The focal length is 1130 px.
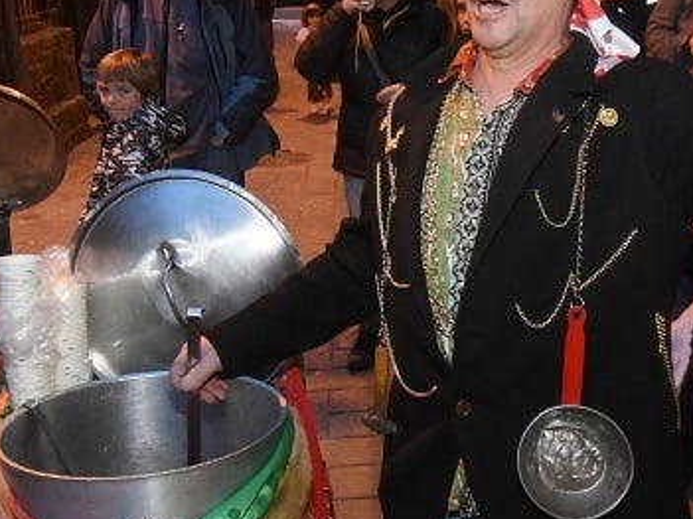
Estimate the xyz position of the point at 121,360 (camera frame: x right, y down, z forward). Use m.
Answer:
(-0.50, 0.23, 2.59)

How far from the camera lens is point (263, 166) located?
397 inches

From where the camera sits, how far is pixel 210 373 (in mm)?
2214

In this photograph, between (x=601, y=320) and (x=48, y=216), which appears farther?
(x=48, y=216)

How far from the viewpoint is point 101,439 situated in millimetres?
2344

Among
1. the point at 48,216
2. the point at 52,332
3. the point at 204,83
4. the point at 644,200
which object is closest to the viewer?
the point at 644,200

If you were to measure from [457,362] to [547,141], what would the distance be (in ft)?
1.42

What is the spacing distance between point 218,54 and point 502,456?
328 centimetres

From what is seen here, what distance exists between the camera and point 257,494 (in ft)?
6.48

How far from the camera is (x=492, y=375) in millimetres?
2038

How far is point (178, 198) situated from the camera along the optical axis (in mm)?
2551

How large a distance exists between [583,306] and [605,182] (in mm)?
222

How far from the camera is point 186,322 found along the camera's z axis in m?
2.29

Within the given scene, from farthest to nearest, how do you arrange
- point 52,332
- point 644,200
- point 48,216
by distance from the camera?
point 48,216 > point 52,332 > point 644,200

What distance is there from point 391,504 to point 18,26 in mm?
9130

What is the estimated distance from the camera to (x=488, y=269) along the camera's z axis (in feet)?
6.59

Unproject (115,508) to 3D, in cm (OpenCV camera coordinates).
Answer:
(-38, 41, 188)

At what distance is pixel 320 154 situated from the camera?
35.0 ft

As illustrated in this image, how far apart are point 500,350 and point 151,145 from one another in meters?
2.23

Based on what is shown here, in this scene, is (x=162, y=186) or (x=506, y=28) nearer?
(x=506, y=28)

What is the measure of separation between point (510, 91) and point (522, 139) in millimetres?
152

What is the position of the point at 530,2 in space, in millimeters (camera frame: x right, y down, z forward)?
(331, -459, 2029)

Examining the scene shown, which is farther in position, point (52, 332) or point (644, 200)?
point (52, 332)
